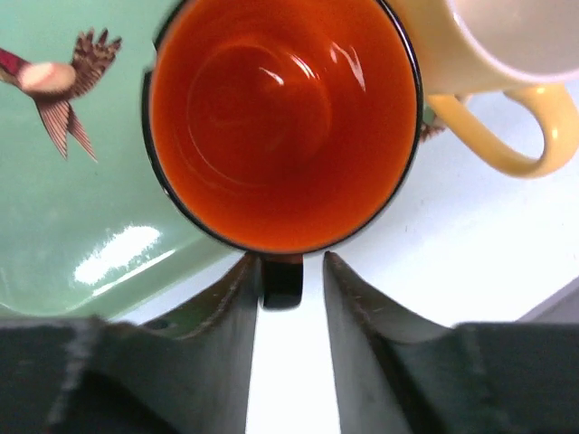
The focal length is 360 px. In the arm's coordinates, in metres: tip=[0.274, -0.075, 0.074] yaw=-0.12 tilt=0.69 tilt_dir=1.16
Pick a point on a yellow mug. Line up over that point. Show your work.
Yellow mug: at (516, 47)
Spot straight below the gripper: (290, 259)
Error right in the image ≈ 0.091 m
Error up in the image ≈ 0.084 m
Image right, in the arm's axes = (cos(yaw), sin(yaw)) = (cos(-0.12), sin(-0.12)) = (0.993, -0.120)
Image up, in the arm's axes = (-sin(yaw), cos(yaw)) = (0.120, 0.993)
Move = error right · image right + error up · image up = 0.091 · (0.993, -0.120) + 0.084 · (0.120, 0.993) = (0.100, 0.072) m
New position = tip + move = (0.274, -0.075) + (0.100, 0.072) = (0.374, -0.003) m
Distance to move = √(0.100² + 0.072²) = 0.123 m
Lined up before moving (within 0.02 m)? 0.123 ≥ 0.02, so no
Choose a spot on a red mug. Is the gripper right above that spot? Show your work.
Red mug: at (282, 104)
Spot straight below the gripper: (290, 259)
Error right in the image ≈ 0.007 m, ignoring height (the point only appears left of the landing spot because of the viewpoint)
Error up in the image ≈ 0.067 m
Image right, in the arm's axes = (cos(yaw), sin(yaw)) = (cos(-0.12), sin(-0.12)) = (0.993, -0.120)
Image up, in the arm's axes = (-sin(yaw), cos(yaw)) = (0.120, 0.993)
Move = error right · image right + error up · image up = 0.007 · (0.993, -0.120) + 0.067 · (0.120, 0.993) = (0.015, 0.066) m
New position = tip + move = (0.274, -0.075) + (0.015, 0.066) = (0.289, -0.009) m
Distance to move = √(0.015² + 0.066²) = 0.068 m
Lined up (within 0.02 m)? 0.068 ≥ 0.02, so no
